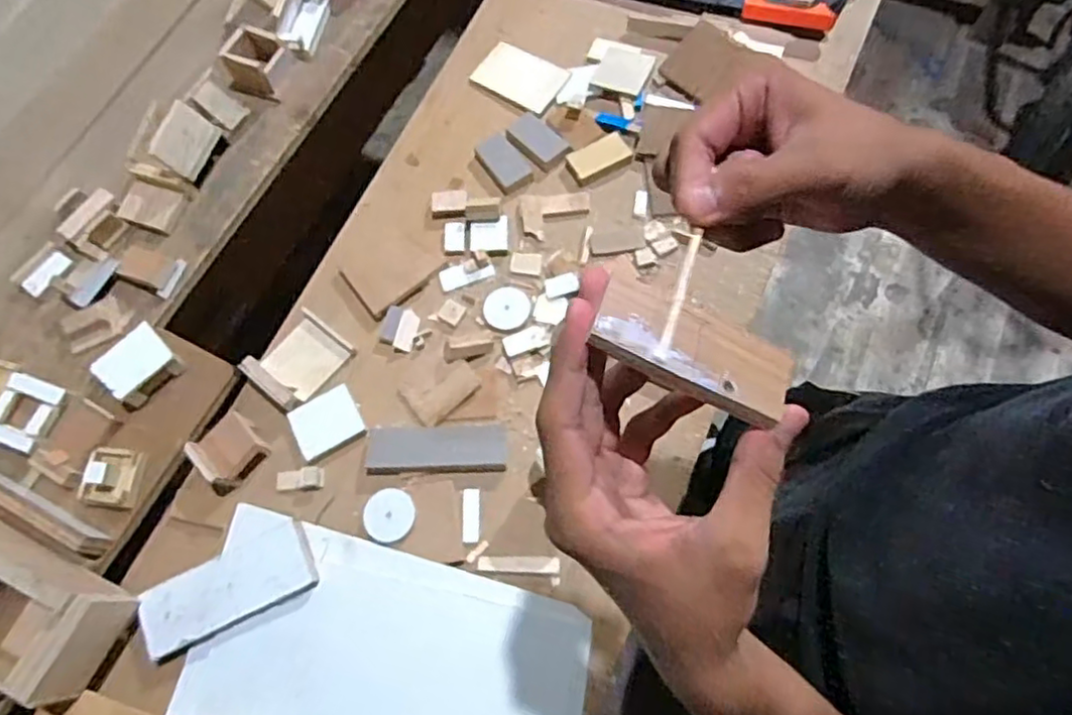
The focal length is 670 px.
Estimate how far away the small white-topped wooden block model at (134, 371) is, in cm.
77.8
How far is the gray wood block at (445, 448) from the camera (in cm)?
74.5
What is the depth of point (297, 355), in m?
0.773
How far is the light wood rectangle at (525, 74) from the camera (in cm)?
92.0
